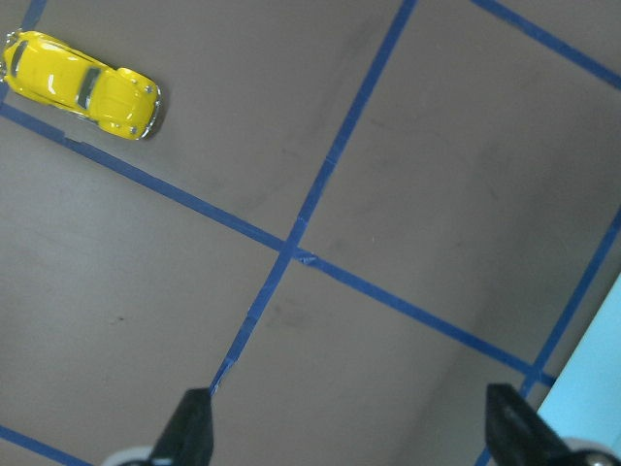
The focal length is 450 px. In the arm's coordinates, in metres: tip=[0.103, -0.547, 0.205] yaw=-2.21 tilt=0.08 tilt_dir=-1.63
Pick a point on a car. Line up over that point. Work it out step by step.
Car: at (42, 68)
Spot straight below the gripper: (310, 286)
Error right in the image ≈ -0.183 m
Error up in the image ≈ 0.162 m
Image right, in the arm's axes = (cos(yaw), sin(yaw)) = (cos(-2.21), sin(-2.21)) = (-0.597, -0.803)
Image up, in the arm's axes = (-sin(yaw), cos(yaw)) = (0.803, -0.597)
Move = error right × image right + error up × image up = -0.183 × (-0.597, -0.803) + 0.162 × (0.803, -0.597) = (0.239, 0.050) m
New position = tip + move = (0.103, -0.547) + (0.239, 0.050) = (0.342, -0.497) m
Length of the move = √(0.239² + 0.050²) = 0.244 m
Lined up already (within 0.02 m)? 0.244 ≥ 0.02, so no
